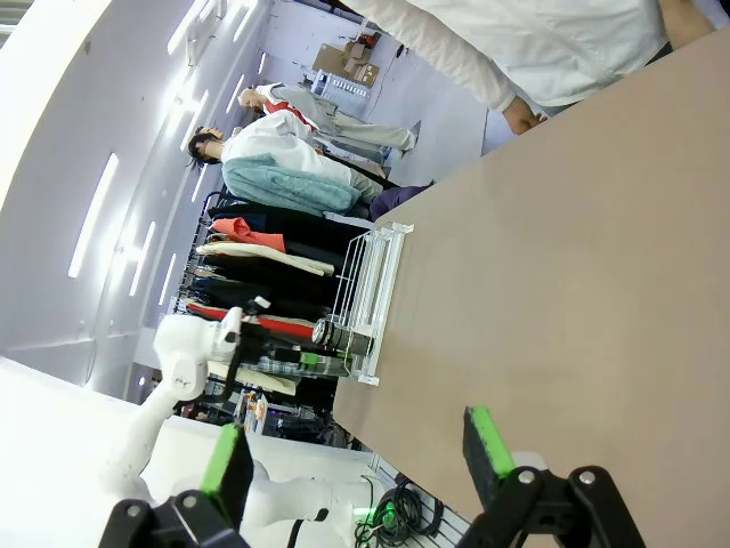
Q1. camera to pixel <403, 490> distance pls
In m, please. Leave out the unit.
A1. 0.775

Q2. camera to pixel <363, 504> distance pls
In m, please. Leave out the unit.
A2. 0.885

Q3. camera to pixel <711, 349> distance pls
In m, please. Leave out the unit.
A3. 0.285

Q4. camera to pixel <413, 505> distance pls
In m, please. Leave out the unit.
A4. 0.751

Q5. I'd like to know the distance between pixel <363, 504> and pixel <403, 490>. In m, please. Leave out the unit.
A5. 0.166

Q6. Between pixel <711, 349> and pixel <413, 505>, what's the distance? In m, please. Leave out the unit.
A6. 0.639

